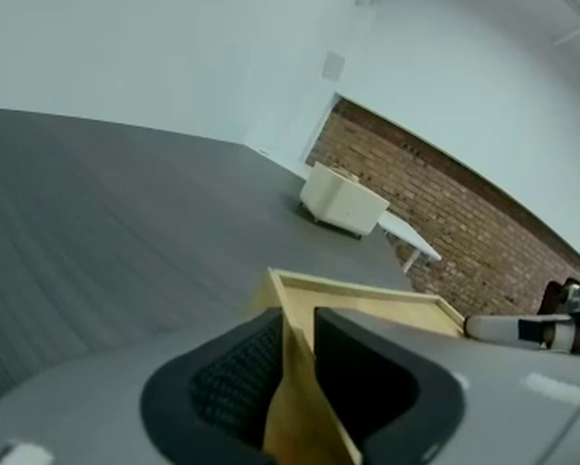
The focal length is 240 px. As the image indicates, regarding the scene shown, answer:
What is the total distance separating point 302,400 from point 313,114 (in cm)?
192.2

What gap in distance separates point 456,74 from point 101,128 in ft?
7.48

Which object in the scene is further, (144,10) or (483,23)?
(483,23)

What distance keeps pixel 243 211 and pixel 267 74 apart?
2.839 ft

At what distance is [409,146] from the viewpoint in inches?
71.72

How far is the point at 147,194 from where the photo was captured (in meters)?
0.30

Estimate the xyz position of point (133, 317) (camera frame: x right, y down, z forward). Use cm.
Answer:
(-11.0, 6.2, 15.3)

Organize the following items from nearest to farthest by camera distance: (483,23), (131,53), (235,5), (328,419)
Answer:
1. (328,419)
2. (131,53)
3. (235,5)
4. (483,23)

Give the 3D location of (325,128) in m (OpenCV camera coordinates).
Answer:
(0.303, -0.891, 1.941)

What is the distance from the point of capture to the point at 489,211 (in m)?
1.80

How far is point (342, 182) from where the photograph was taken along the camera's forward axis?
1.742 ft

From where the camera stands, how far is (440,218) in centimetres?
192.4

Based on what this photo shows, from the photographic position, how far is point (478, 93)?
1453 millimetres

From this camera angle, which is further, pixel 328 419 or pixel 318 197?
pixel 318 197

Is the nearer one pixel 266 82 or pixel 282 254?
pixel 282 254

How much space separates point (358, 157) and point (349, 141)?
161 mm

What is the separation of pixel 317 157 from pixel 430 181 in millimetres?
1011

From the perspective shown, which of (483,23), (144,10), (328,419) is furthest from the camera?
(483,23)

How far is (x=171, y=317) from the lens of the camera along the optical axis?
0.17 meters

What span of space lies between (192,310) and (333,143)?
200.6 centimetres

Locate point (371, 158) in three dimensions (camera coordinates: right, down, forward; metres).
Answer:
(0.695, -0.616, 1.925)

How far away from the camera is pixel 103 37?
305 mm

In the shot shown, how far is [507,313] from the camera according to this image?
2.00 metres
